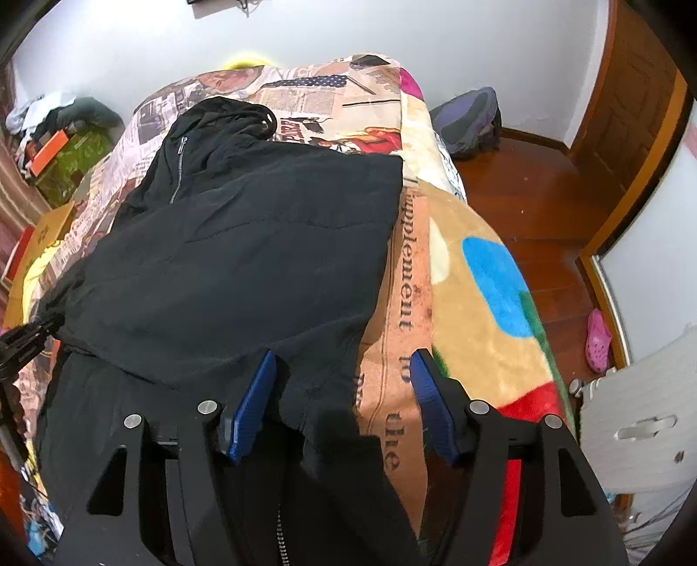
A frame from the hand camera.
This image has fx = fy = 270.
What's the depth of the black jacket @ <244, 261> in this frame? (Unit: millimeters) A rough figure will do. Answer in JSON.
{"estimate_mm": 170}
What's the range from the camera to the newsprint-pattern blanket @ <405, 305>? (Unit: millimeters) A rough figure will do. Answer in JSON.
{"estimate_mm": 182}
Depth-wise, which is further back, the spot at pixel <450, 446> or the spot at pixel <485, 337>? Answer in JSON.
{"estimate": "spot at pixel <485, 337>"}
